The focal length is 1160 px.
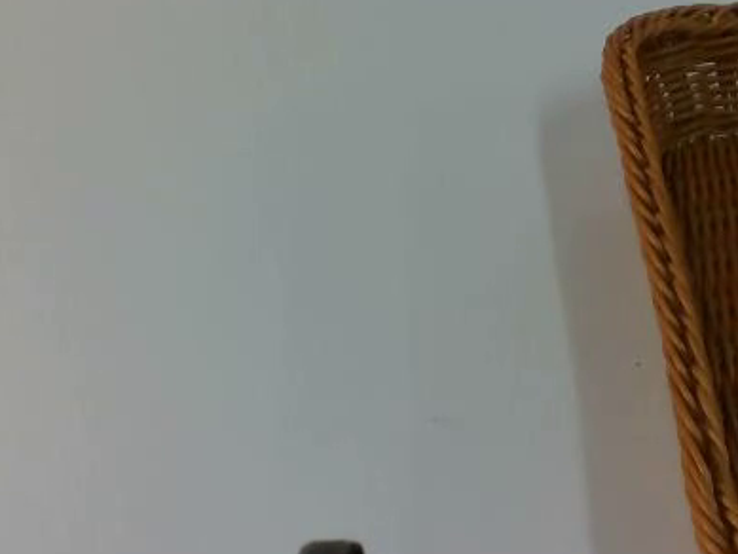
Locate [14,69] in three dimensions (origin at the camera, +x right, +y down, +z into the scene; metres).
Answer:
(-0.187, -0.109, 0.624)

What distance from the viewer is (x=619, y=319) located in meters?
0.491

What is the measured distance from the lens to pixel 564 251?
1.701 feet

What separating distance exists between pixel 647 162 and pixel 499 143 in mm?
115

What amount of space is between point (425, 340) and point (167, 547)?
13.5cm

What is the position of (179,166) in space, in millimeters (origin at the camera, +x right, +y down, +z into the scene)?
(-92, -54, 568)

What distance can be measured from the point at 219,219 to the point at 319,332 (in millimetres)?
85

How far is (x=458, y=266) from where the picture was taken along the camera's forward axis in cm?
51.6

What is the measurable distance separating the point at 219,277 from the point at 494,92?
0.578ft

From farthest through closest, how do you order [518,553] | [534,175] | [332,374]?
[534,175], [332,374], [518,553]

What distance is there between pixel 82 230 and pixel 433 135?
0.174m

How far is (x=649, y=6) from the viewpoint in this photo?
2.069ft

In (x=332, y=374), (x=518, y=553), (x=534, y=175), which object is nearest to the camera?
(x=518, y=553)

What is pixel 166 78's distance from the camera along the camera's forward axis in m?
0.612

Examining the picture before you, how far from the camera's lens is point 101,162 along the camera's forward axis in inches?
22.56

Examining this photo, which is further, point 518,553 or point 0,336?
point 0,336

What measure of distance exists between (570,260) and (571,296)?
21mm

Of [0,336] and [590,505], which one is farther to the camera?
[0,336]

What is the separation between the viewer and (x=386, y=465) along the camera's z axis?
45.2cm

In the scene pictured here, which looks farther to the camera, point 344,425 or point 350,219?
point 350,219

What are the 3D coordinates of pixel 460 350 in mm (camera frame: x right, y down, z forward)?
(38, 31, 485)

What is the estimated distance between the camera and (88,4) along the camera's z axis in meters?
0.659

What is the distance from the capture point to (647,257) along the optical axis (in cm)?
43.9
